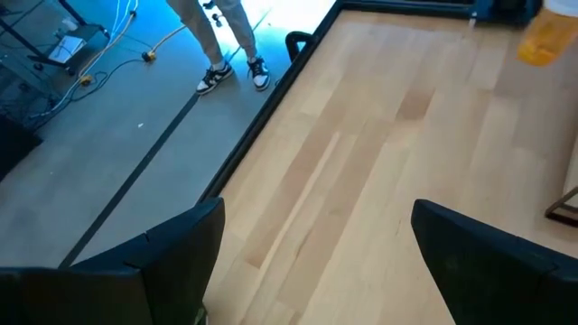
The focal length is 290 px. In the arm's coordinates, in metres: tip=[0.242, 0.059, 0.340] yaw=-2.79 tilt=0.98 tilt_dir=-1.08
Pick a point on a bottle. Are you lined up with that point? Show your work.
Bottle: at (553, 30)
Where the gripper would land if lowered vertically: below the picture
Error right in the picture ≈ 0.229 m
Error up in the picture ≈ 0.225 m
Picture right, in the arm's axes = (cos(yaw), sin(yaw)) = (cos(-2.79), sin(-2.79)) = (-0.939, -0.344)
Picture up, in the arm's axes = (-sin(yaw), cos(yaw)) = (0.344, -0.939)
Move = error right * picture right + error up * picture up = 0.229 * (-0.939, -0.344) + 0.225 * (0.344, -0.939) = (-0.138, -0.290) m
Target = tip + move = (0.242, 0.059) + (-0.138, -0.290) = (0.104, -0.231) m
Distance to move = sqrt((-0.138)^2 + (-0.290)^2) = 0.321 m
Lined up (within 0.02 m)? 0.321 >= 0.02, so no
